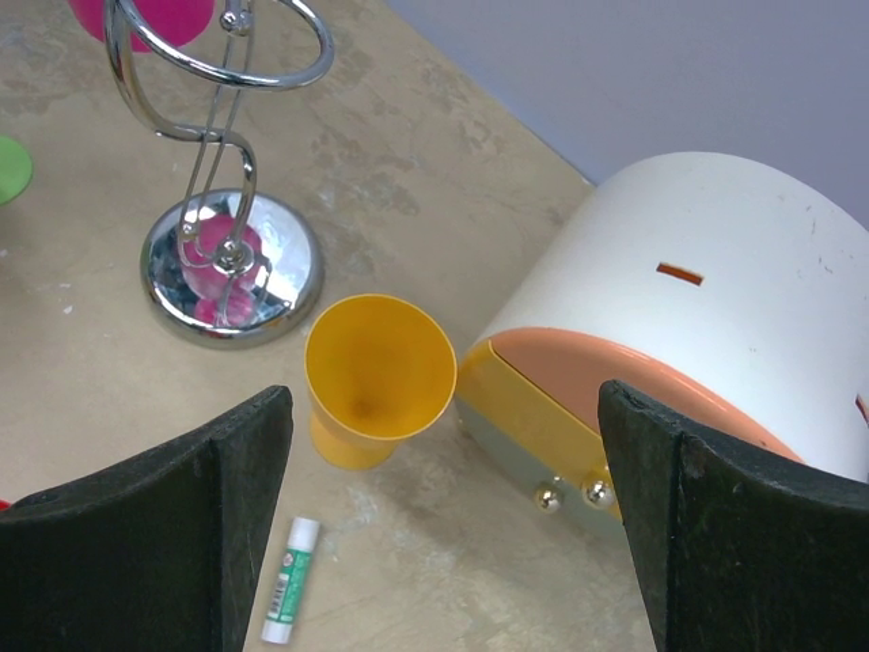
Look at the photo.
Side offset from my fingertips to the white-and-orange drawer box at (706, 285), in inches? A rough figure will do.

5 inches to the right

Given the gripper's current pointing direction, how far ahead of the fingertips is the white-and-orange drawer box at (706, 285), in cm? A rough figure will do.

10 centimetres

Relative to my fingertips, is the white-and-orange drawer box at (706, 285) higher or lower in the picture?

higher

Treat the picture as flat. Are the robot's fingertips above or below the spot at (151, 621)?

above

